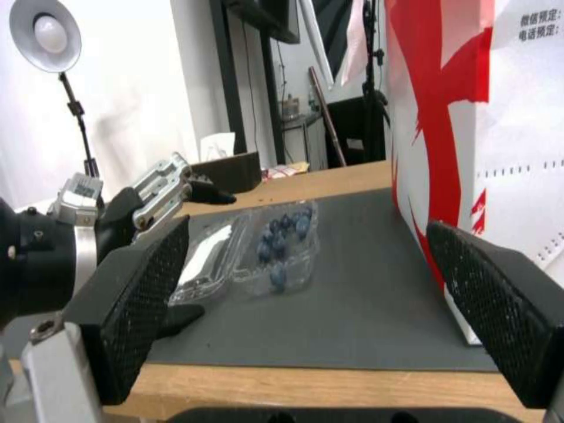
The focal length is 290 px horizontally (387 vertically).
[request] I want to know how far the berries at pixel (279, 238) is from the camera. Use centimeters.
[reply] 41.5
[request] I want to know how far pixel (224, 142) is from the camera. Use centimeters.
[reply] 83.1
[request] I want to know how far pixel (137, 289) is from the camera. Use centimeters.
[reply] 8.3
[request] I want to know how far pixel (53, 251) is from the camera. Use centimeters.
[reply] 18.1
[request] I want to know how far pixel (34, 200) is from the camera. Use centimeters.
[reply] 112.1
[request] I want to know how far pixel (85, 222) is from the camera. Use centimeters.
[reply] 20.1
